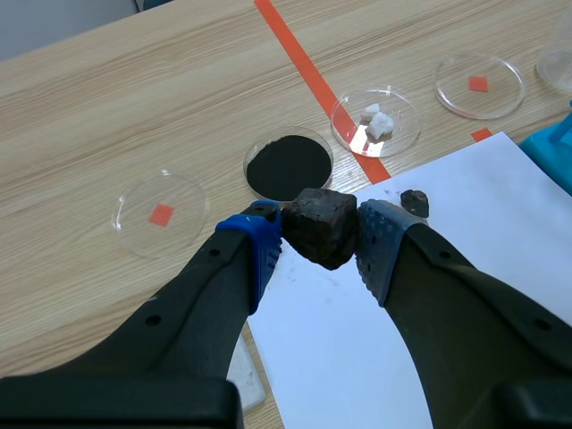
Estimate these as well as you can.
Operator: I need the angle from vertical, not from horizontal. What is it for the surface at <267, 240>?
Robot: 6°
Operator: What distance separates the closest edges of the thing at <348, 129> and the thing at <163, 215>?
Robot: 144 mm
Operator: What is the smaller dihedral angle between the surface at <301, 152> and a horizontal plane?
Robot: 1°
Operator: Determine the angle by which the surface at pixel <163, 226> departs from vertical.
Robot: 90°
